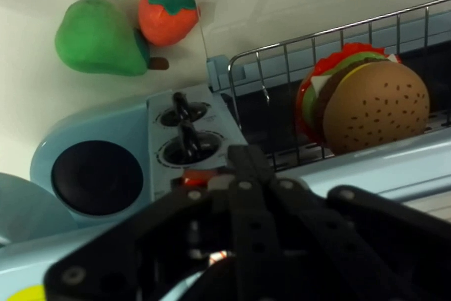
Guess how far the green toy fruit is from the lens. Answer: Approx. 0.284 m
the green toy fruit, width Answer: Approx. 0.072 m
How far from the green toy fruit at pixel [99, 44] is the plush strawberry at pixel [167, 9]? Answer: Approx. 0.060 m
